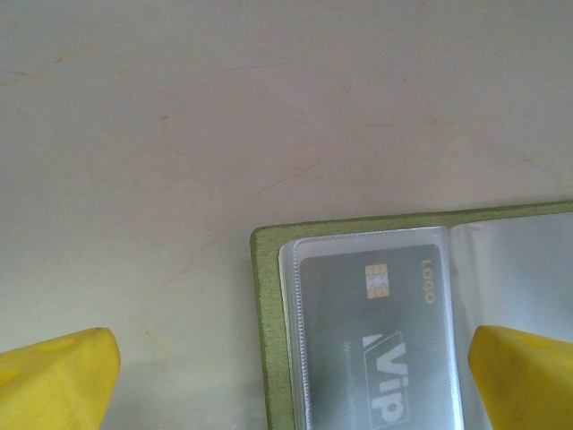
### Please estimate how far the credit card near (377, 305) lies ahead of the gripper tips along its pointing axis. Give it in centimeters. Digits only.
2.3

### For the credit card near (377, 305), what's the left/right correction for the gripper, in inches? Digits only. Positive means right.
1.1

